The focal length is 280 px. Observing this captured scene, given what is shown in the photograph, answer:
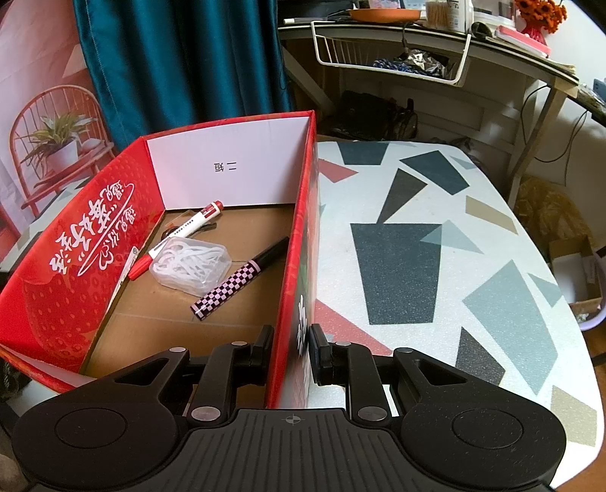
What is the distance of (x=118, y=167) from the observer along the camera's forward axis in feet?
0.872

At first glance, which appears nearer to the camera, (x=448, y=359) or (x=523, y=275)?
(x=448, y=359)

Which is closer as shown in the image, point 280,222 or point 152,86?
point 280,222

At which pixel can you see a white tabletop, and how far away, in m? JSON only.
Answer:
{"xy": [435, 211], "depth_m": 0.338}

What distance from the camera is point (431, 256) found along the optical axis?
285mm

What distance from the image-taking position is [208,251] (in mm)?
288

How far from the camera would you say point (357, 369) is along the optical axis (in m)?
0.075

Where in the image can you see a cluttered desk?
[492,56]

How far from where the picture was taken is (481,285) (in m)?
0.250

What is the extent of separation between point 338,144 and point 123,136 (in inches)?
18.91

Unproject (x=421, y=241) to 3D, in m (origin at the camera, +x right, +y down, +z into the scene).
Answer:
(0.150, -0.027, 0.302)

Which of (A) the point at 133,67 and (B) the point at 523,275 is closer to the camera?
(B) the point at 523,275

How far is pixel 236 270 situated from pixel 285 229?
82 millimetres

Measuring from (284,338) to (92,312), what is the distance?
0.781ft

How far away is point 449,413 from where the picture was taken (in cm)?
5.2

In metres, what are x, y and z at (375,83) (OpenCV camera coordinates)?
(0.345, -0.744, 0.952)

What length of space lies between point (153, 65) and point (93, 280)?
1.418 feet

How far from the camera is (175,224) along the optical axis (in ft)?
1.164

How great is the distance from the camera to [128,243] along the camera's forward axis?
0.292m

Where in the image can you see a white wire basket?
(390, 56)
